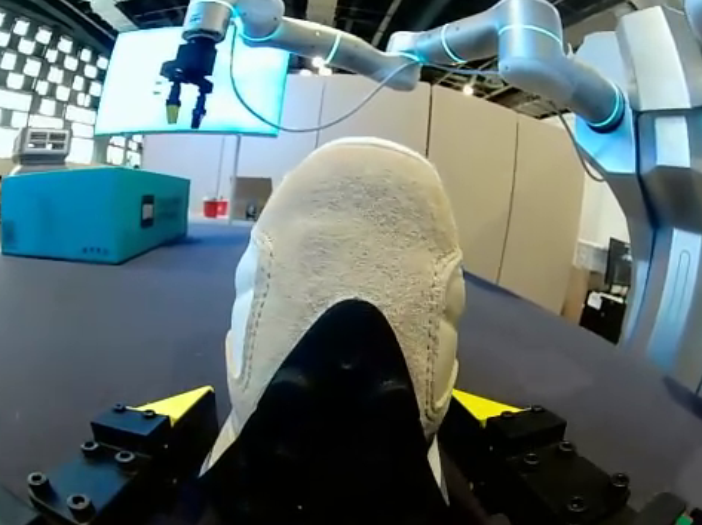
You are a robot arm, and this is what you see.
[request] please estimate depth for pixel [557, 174]
[reply] The camera is 2267 mm from pixel [557, 174].
[request] quick check: pixel [215, 159] or pixel [291, 238] closer to cam?
[reply] pixel [291, 238]
[request] Any idea how far pixel [202, 226] is from pixel [353, 30]?
[reply] Straight line: 6001 mm.
[request] How far away does pixel [380, 238] sit from the point where this was shot?
[reply] About 71 mm from the camera.
[request] which of pixel [202, 226] and pixel [563, 414] does the camera see from farther away
[reply] Pixel [202, 226], it's more distant.
[request] What's the camera's distance to pixel [353, 30]?
[reply] I'd say 4916 mm.
[request] Roughly how far is pixel [557, 174] from pixel [380, 238] in the actual scene?
[reply] Estimated: 2961 mm.
[request] Distance, pixel [215, 159] to pixel [563, 414]?
[reply] The distance is about 2576 mm.
